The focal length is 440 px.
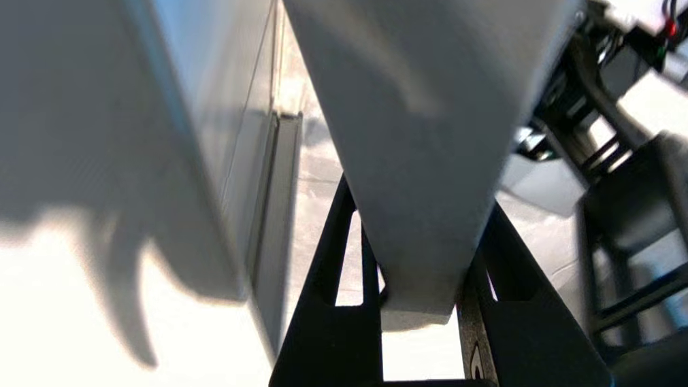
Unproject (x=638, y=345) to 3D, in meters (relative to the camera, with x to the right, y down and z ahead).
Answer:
(0.299, 0.155, 0.428)

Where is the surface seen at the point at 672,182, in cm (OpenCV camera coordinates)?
(38.9, -1.3, 49.5)

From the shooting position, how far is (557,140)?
711 mm

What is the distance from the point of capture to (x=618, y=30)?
2.504 feet

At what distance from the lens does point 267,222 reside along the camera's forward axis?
81.3 cm

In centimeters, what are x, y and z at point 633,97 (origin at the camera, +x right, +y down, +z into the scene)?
(66.9, -22.2, 96.8)

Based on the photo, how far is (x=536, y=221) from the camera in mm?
1267

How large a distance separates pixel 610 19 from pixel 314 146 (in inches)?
26.43

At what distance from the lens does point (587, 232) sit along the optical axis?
1.975 ft

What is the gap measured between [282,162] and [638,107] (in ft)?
2.739

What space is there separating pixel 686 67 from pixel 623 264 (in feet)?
1.203

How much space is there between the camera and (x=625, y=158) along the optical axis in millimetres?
611

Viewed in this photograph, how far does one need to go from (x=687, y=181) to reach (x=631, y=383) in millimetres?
261

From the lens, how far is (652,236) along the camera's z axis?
1.848 ft

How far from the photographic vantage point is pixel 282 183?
2.904 ft

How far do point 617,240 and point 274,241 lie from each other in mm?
549

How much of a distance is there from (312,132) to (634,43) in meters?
0.684

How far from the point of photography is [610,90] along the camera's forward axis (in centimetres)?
85.2
